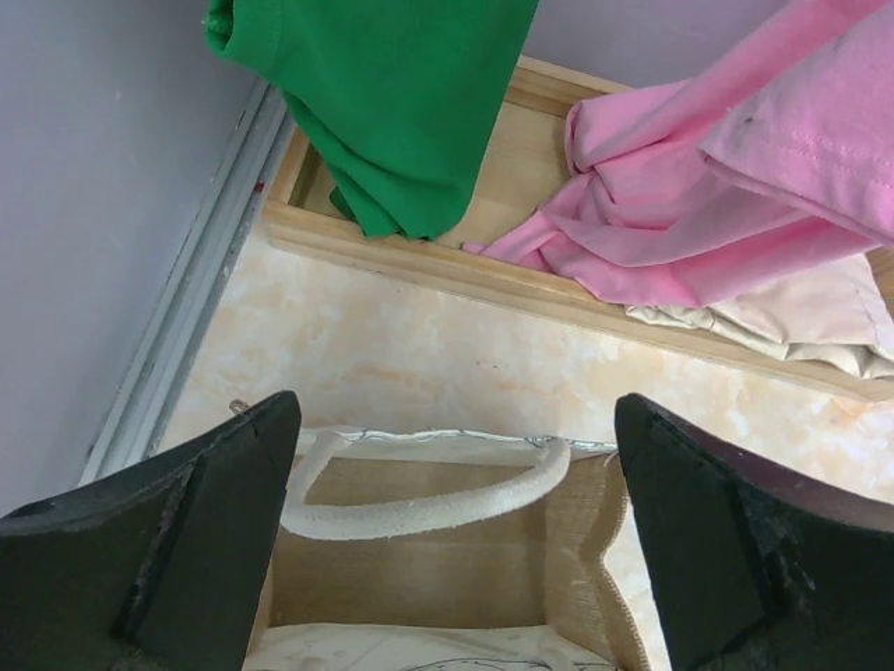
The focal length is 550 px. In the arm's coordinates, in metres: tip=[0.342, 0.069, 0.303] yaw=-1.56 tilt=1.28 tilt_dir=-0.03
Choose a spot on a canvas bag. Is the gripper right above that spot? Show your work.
Canvas bag: pixel (517, 576)
Going straight down, the gripper lands at: (407, 512)
Offset right in the picture ≈ 0.085 m
Offset up in the picture ≈ -0.044 m
Picture right, in the arm's axes = (cos(yaw), sin(yaw)) = (cos(-1.56), sin(-1.56)) = (0.011, -1.000)
Picture up, in the arm's axes = (-sin(yaw), cos(yaw)) = (1.000, 0.011)
Move = offset right · picture right + offset up · picture up = 0.085 · (0.011, -1.000) + (-0.044) · (1.000, 0.011) = (-0.043, -0.085) m
Target = tip + move = (0.342, 0.069) + (-0.043, -0.085) = (0.299, -0.016) m
Distance to move = √((-0.043)² + (-0.085)²) = 0.095 m
Lined up (within 0.02 m)? 0.095 ≥ 0.02, so no
